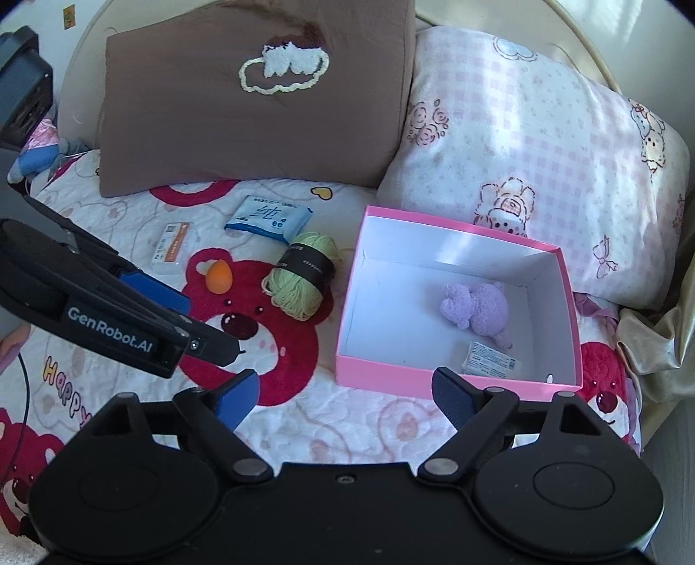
The spot at [150, 155] — depth, in millimetres?
484 mm

How do the spot at [570, 160] and the spot at [110, 290] compare, which is closer to the camera?
the spot at [110, 290]

From where this photo was taken, how far away is the spot at [122, 133], in millimetres?
454 mm

Find out if the spot at [233, 222] is farther than 220 mm from the camera
(yes/no)
yes

Camera distance of the spot at [172, 152], in millimetres?
484 mm

Along the viewing direction, how far away is the spot at [230, 269], in millimetres?
443 mm

What is the direct line distance between the spot at [110, 290] and the spot at [150, 155], in millimetres?
552 mm

I want to know how far the spot at [172, 152] is from the spot at [122, 133]. Report lengths in millimetres.
133 mm

